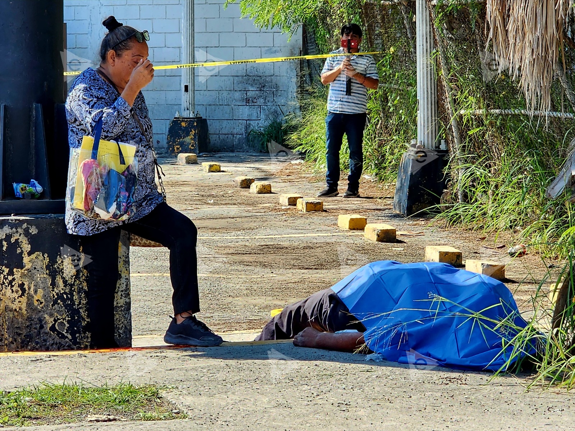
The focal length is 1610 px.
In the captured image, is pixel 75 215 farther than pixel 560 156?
No

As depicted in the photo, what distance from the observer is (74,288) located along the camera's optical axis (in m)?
8.41

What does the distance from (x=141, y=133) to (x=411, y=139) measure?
462 inches

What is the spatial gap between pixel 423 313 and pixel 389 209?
10.9 m

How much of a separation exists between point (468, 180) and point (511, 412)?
33.4 ft

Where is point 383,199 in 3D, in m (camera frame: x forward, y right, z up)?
(20.16, 1.21, 0.20)

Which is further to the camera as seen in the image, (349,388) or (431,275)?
(431,275)

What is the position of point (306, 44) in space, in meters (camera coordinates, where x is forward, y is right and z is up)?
(33.72, 0.40, 3.58)

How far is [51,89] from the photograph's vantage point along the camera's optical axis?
8.94 metres

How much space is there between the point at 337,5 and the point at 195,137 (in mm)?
9483

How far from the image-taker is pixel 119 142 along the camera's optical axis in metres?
8.15

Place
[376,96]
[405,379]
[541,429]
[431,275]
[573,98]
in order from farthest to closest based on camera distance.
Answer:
[376,96]
[573,98]
[431,275]
[405,379]
[541,429]

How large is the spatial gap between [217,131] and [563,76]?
2220 centimetres

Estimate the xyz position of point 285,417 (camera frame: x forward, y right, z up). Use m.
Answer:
(6.14, -0.01, -0.77)

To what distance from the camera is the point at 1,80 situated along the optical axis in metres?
8.66

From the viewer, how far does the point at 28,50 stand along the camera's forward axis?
28.3 feet

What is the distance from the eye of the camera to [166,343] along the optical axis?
881 centimetres

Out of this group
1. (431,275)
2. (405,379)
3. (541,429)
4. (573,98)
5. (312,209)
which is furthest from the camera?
(312,209)

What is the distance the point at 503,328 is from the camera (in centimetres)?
771

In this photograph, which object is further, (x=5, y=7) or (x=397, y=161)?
(x=397, y=161)

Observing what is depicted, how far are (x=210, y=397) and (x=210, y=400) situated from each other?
0.27 feet

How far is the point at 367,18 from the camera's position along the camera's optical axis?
22547 millimetres

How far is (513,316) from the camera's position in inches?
307
